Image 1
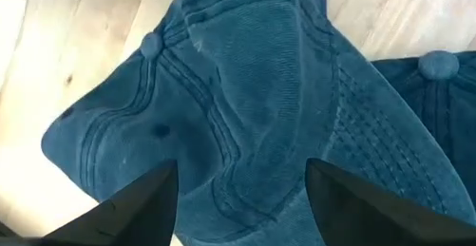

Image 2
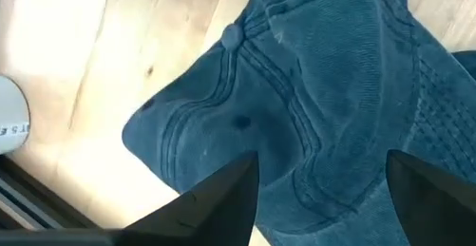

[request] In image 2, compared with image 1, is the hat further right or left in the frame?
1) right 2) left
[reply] 1
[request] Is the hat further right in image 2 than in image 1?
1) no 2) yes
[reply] 2
